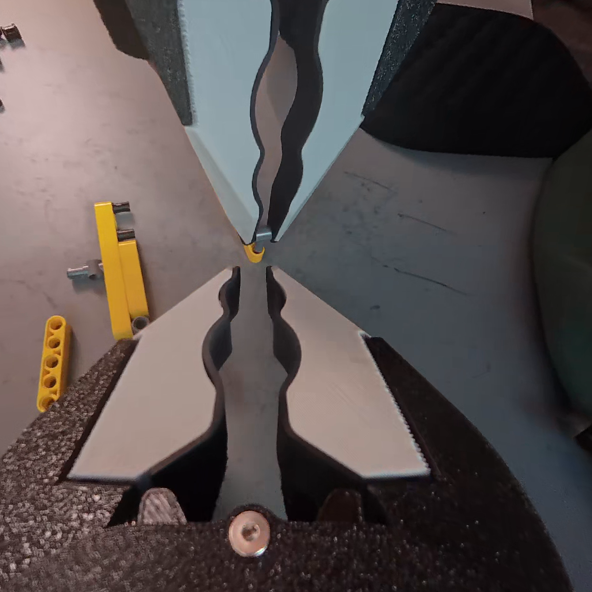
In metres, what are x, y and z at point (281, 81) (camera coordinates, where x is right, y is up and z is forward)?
(-0.012, 0.141, 0.239)

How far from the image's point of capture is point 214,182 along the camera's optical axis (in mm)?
132

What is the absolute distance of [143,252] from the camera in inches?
6.67

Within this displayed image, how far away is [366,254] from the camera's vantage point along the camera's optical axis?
7.92 inches

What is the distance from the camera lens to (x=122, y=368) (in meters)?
0.08

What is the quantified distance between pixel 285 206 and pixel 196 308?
65mm

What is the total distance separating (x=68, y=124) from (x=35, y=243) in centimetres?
7.6

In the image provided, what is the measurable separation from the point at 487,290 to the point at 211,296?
16.5 cm

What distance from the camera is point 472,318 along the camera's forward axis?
201mm

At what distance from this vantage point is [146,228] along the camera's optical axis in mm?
175

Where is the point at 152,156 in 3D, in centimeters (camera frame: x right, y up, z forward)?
(-8.1, 7.7, 19.2)

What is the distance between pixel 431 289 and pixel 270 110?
14.6 cm

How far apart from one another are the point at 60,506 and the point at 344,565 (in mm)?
46

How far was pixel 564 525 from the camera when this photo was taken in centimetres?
16.8

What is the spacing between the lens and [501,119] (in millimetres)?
242

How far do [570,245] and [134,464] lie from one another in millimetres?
226

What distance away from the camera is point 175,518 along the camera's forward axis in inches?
2.13

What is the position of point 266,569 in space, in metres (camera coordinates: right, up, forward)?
(-0.004, -0.037, 0.047)
